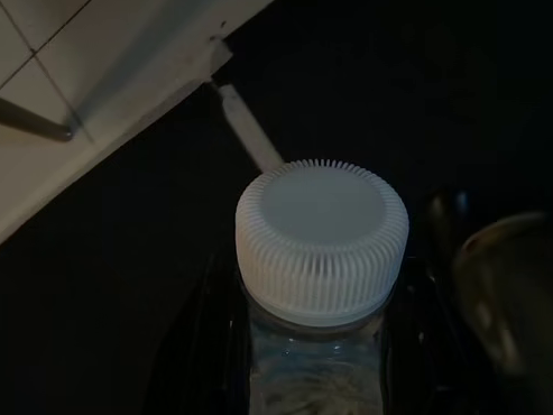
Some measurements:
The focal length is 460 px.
Input: How far away does the point at (0, 0) sit from the point where this was shot? [cm] Leave out the unit.
Output: 64.5
Input: quick check: the point at (203, 24) or the point at (358, 226) closer to cam?
Output: point at (358, 226)
Input: From the camera, how far is the point at (375, 376)? [cm] Leave out the unit.
Output: 8.0
Input: Distance of the point at (254, 97) from the lens? [cm] Leave out the unit.
Output: 58.8
Input: So which is further, the point at (450, 184) or the point at (355, 317)?
Output: point at (450, 184)
Input: Any idea how far the point at (254, 97) is from the point at (358, 226)? [cm] Leave out the unit.
Output: 53.5
Input: Please compute the straight-line distance between the point at (0, 0) and the point at (450, 184). [cm] Leave out the unit.
Output: 66.4
